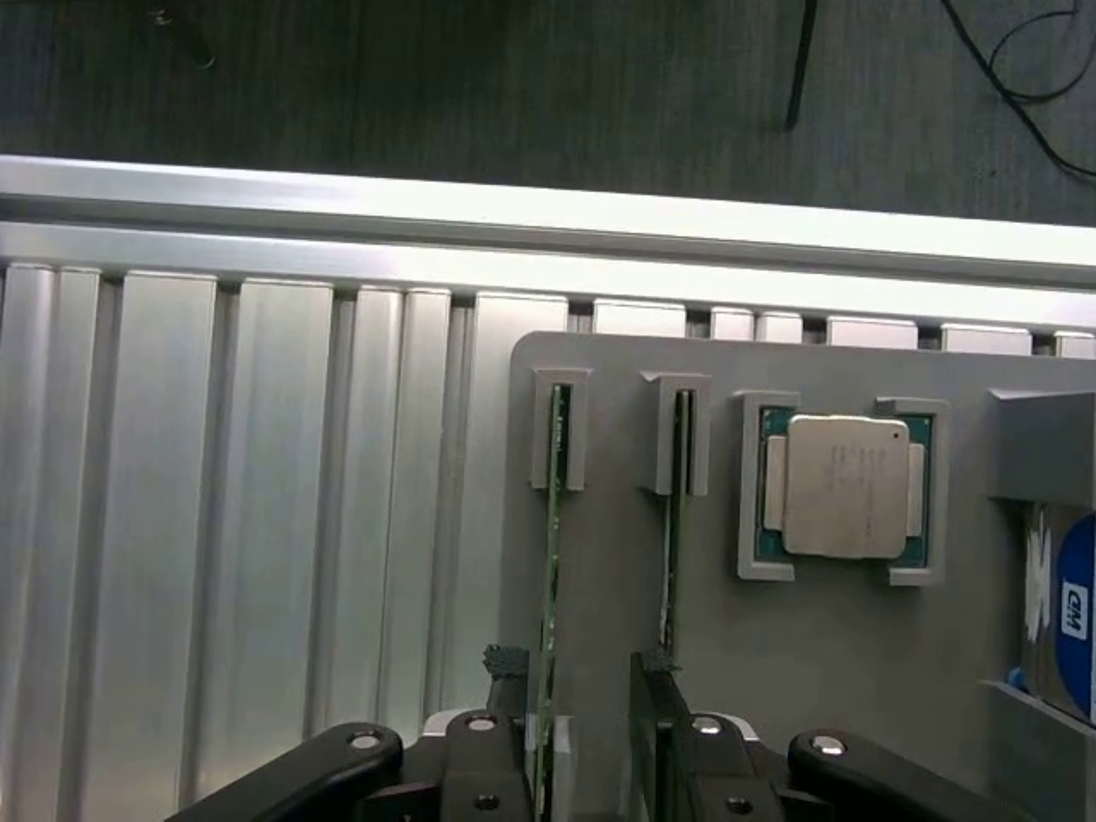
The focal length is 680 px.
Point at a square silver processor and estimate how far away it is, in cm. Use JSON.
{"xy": [846, 492], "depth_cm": 20.5}
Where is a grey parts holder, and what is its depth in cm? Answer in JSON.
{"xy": [865, 655], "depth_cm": 21.7}
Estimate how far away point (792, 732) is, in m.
0.215
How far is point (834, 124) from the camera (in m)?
1.089
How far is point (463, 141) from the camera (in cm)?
107.1
